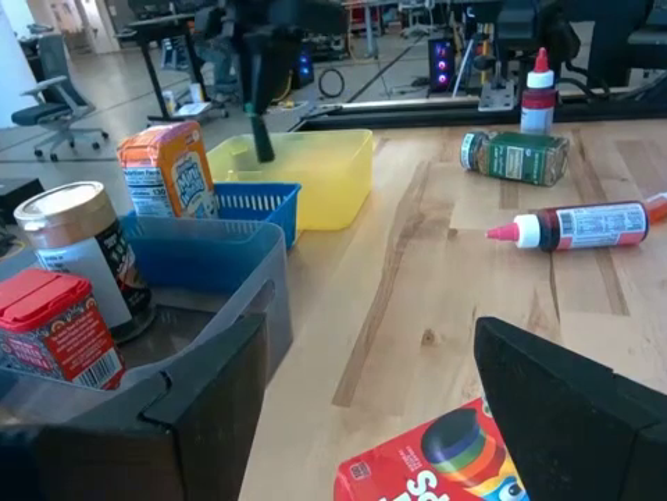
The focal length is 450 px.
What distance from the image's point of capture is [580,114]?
2.140 feet

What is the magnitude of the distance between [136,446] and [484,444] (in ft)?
0.589

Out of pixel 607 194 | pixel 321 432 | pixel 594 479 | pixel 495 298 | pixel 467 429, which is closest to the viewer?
pixel 594 479

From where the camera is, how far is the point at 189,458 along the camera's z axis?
2.47 inches

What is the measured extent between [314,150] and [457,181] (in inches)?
6.87

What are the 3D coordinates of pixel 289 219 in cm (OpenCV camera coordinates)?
(-4.1, -2.9, 42.1)

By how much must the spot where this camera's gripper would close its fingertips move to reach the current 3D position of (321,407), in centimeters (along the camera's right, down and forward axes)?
(-1.7, 8.0, 17.9)

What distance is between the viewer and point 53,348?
26.0 centimetres

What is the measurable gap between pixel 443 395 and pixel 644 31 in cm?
84.6

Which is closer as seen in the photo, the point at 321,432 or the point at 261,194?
the point at 321,432

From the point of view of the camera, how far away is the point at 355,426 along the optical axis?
0.272 metres

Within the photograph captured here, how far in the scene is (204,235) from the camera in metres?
0.367

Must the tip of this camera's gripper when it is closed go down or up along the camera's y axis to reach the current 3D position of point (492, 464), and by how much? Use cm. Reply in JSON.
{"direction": "down", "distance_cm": 6.9}

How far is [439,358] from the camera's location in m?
0.308

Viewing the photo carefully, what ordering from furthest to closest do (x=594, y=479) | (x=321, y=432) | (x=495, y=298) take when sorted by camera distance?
(x=495, y=298) > (x=321, y=432) > (x=594, y=479)

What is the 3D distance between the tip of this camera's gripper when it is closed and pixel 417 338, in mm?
228

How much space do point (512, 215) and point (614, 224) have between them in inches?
4.21

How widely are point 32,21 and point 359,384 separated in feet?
14.559

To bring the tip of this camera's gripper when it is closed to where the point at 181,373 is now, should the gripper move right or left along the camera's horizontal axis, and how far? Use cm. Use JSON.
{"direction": "left", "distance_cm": 3.5}

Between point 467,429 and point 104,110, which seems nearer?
point 467,429

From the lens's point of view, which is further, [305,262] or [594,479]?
[305,262]

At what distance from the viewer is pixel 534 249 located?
39.8cm

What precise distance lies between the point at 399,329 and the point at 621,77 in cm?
78.4

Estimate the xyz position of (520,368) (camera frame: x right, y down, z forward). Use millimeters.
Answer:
(36, 22, 85)

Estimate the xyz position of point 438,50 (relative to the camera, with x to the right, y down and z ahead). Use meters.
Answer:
(0.670, -1.275, 2.877)

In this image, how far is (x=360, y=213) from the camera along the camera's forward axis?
1.629ft

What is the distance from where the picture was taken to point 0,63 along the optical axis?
132.28 inches
